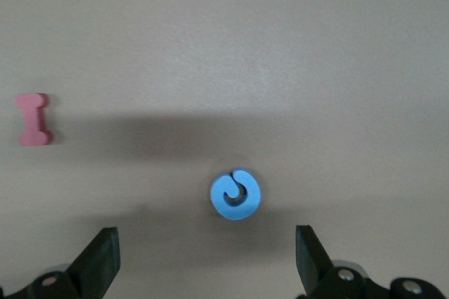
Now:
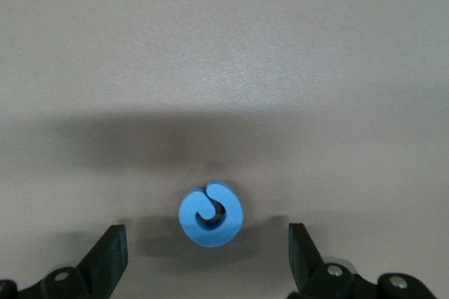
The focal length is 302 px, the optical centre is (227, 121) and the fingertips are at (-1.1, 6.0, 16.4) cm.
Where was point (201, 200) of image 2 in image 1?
[229, 183]
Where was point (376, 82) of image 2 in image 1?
[371, 97]
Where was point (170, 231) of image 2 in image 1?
[201, 206]
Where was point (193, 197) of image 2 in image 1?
[222, 180]
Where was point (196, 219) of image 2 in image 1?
[224, 197]
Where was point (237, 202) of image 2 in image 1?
[256, 185]
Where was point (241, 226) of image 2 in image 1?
[258, 204]
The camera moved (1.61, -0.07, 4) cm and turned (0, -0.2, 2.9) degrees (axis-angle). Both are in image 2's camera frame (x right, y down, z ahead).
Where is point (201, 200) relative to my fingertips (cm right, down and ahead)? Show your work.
Same point in image 1: (229, 183)
Lens distortion: small
Corrected for the turn = (229, 183) rotated by (0, 0.2, -2.9) degrees = (233, 183)
Disparity in x = 233 - 201 = 32 px
Pixels from centre = 233 - 227 = 6 px
Depth = (focal length × move right - pixels from centre × move ahead) / disparity = (302 × 1.61 - 6 × 4) / 32 = (486.22 - 24) / 32 = 462.22 / 32 = 14.4 cm
Right of the camera = (x - centre x) × depth / focal length = (201 - 227) × 14.4 / 302 = -1.2 cm
Down from the camera = (y - centre y) × depth / focal length = (200 - 121) × 14.4 / 302 = 3.8 cm
From the fingertips = (right, down, depth) - fingertips = (-1.2, 3.8, 14.4) - (-1.1, 6.0, 16.4) = (-0.1, -2.2, -2.0) cm
If I closed now, would that point be between the fingertips? no
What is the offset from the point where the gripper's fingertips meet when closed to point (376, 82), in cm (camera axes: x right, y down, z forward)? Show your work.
Same point in image 1: (371, 97)
Lens distortion: small
Corrected for the turn = (371, 97) rotated by (0, 0.2, -2.9) degrees = (371, 90)
Disparity in y = 90 - 82 = 8 px, too small to triangulate
Estimated depth ≈ 15.7 cm
Right of the camera = (x - centre x) × depth / focal length = (376 - 227) × 15.7 / 302 = 7.7 cm
Down from the camera = (y - centre y) × depth / focal length = (82 - 121) × 15.7 / 302 = -2.0 cm
From the fingertips = (right, down, depth) - fingertips = (7.7, -2.0, 15.7) - (-1.1, 6.0, 16.4) = (8.8, -8.0, -0.7) cm
If I closed now, would that point be between the fingertips? no
